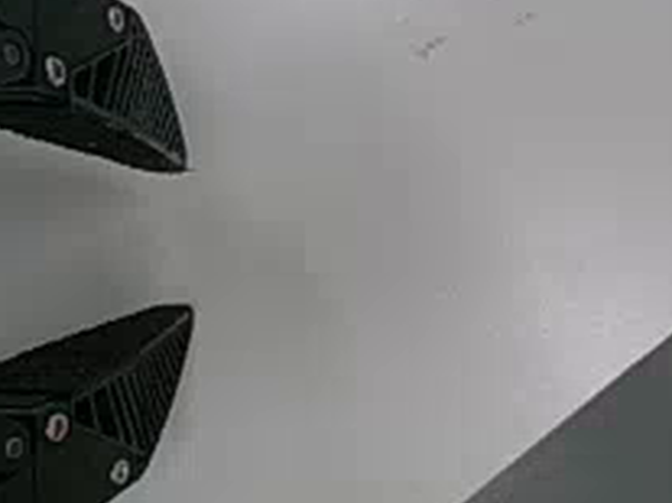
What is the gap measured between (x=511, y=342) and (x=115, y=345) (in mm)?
123

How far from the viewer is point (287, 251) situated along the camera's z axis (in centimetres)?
22.0

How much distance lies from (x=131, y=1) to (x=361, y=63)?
7.7 cm

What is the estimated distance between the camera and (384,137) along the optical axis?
0.243 meters

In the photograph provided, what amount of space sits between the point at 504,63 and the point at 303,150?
0.308 feet

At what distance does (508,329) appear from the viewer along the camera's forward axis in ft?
0.756

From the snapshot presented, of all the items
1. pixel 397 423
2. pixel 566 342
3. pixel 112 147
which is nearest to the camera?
pixel 112 147

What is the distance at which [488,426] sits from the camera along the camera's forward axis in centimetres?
21.7

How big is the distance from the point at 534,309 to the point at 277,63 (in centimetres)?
12.1

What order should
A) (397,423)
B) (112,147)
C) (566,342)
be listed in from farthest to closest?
(566,342)
(397,423)
(112,147)

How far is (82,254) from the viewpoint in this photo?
8.04 inches

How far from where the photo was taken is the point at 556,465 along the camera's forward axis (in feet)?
3.538

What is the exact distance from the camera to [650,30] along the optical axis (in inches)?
11.81

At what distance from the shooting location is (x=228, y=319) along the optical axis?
208 millimetres

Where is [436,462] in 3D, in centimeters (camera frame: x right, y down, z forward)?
(3.0, 6.3, 20.9)

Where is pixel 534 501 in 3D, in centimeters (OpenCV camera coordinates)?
(30.3, 38.2, 104.9)

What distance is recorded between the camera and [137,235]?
210mm

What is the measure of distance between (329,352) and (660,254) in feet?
0.452

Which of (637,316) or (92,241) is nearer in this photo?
(92,241)

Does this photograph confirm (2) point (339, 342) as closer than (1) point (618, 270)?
Yes

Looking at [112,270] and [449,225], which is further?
[449,225]

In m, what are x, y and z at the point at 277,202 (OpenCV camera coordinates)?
(-0.017, -0.015, 0.225)

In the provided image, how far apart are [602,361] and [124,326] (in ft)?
0.504
